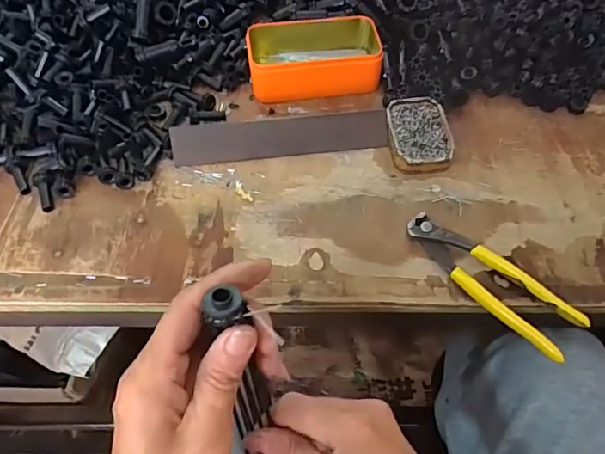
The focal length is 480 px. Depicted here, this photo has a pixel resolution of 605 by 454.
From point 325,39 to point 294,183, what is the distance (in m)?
0.19

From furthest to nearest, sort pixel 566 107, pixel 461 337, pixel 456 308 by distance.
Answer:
pixel 461 337
pixel 566 107
pixel 456 308

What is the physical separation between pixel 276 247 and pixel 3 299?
0.23 meters

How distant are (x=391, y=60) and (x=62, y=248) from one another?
392 mm

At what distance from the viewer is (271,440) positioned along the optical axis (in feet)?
0.98

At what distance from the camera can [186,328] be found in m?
0.24

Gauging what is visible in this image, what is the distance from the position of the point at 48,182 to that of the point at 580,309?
0.49 metres

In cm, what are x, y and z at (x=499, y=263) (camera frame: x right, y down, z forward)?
(17.1, 3.2, 41.1)

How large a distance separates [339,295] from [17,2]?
1.550 feet

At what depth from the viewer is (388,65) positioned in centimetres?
54.4

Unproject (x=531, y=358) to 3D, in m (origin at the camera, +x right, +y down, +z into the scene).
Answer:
(0.209, 0.120, 0.430)

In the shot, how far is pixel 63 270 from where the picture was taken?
17.05 inches

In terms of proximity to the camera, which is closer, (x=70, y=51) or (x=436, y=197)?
(x=436, y=197)

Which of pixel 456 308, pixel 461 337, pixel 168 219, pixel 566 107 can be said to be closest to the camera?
pixel 456 308

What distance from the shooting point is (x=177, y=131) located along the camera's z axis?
511mm

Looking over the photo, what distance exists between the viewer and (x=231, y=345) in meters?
0.23

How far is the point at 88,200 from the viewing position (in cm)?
46.9

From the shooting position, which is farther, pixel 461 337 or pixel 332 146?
pixel 461 337

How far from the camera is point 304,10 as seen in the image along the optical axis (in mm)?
580

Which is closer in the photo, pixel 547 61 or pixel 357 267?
pixel 357 267

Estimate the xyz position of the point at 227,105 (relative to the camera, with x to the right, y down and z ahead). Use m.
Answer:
(-0.081, -0.132, 0.534)

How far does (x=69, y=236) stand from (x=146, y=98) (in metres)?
0.17

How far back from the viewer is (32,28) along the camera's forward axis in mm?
533
